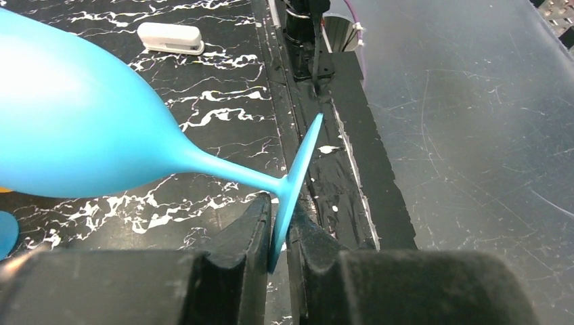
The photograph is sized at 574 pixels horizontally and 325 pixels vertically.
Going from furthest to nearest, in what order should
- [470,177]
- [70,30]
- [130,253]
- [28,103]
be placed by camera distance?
[70,30], [470,177], [28,103], [130,253]

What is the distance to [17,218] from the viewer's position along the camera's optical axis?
1.271 ft

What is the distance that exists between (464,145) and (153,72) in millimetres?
509

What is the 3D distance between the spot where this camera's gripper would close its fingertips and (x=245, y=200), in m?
0.257

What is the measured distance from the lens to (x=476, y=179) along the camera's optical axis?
0.414 m

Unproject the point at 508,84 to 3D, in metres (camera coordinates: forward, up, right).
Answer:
(0.485, 0.136, 0.382)

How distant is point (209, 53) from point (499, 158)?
492mm

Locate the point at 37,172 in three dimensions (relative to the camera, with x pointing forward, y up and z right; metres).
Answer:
(0.115, -0.003, -0.097)

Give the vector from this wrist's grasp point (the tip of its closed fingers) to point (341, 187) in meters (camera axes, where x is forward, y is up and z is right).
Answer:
(0.260, -0.014, 0.086)

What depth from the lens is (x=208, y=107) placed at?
1.515 ft

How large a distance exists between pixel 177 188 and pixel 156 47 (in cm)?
26.4

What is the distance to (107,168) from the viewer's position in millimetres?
120

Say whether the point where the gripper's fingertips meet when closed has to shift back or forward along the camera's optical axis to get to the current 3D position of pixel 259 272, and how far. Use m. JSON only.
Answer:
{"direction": "back", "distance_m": 0.051}

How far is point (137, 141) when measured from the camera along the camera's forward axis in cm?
12.2

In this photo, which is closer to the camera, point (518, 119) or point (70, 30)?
point (518, 119)

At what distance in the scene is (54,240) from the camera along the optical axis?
37.6cm

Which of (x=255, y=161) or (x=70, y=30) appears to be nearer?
(x=255, y=161)

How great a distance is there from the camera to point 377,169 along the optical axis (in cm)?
41.8

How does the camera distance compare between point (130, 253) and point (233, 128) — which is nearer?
point (130, 253)

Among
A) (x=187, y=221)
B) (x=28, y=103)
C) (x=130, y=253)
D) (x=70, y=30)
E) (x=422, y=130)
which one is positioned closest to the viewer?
(x=130, y=253)

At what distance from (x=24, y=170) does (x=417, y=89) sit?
0.506 meters

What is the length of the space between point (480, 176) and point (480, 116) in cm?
10.6

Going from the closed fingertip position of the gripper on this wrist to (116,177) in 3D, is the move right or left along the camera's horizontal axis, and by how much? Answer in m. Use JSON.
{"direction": "left", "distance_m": 0.069}

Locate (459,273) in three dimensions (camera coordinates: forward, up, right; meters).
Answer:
(0.032, -0.012, 0.020)

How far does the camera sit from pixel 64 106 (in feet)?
0.354

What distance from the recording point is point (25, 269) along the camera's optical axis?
0.032 meters

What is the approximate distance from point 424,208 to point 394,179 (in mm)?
55
